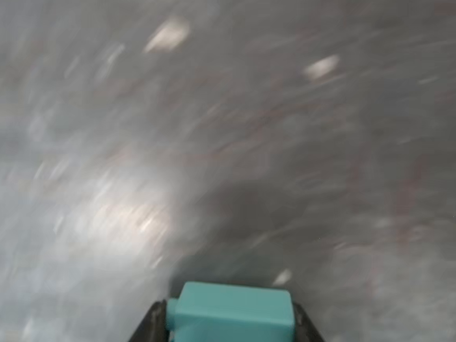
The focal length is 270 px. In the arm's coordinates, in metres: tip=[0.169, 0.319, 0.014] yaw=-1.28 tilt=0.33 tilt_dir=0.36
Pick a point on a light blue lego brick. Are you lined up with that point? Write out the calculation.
Light blue lego brick: pixel (232, 341)
Going straight down, the gripper lands at: (232, 314)
Gap right in the picture ≈ 0.000 m
Gap up in the picture ≈ 0.003 m
Picture right, in the arm's axes = (cos(yaw), sin(yaw)) = (cos(-1.28), sin(-1.28)) = (0.287, -0.958)
Picture up, in the arm's axes = (-sin(yaw), cos(yaw)) = (0.958, 0.287)
Move = gap right * picture right + gap up * picture up = 0.000 * (0.287, -0.958) + 0.003 * (0.958, 0.287) = (0.003, 0.001) m
Target = tip + move = (0.169, 0.319) + (0.003, 0.001) = (0.172, 0.320) m
Length of the move = sqrt(0.003^2 + 0.001^2) = 0.003 m
Lined up (within 0.02 m)? 0.003 < 0.02, so yes
